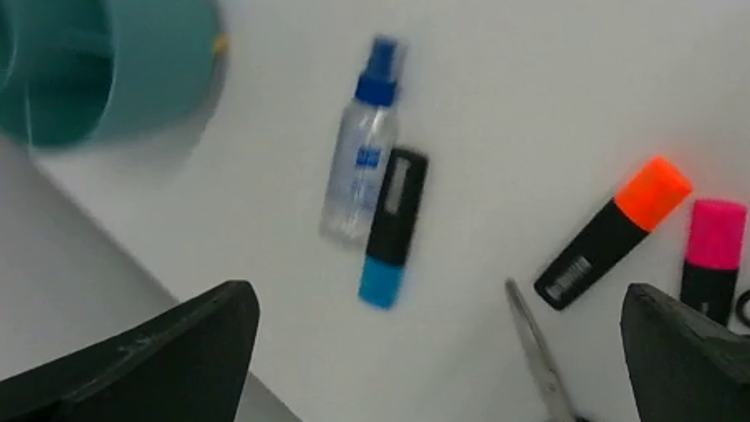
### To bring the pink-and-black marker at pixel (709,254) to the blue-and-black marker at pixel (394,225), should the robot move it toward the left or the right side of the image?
left

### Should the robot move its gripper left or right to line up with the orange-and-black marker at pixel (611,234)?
right

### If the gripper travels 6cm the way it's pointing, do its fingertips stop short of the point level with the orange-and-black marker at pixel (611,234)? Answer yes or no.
yes

